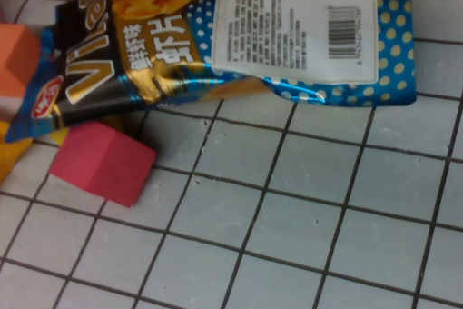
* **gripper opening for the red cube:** 2 in
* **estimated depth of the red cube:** 11 in
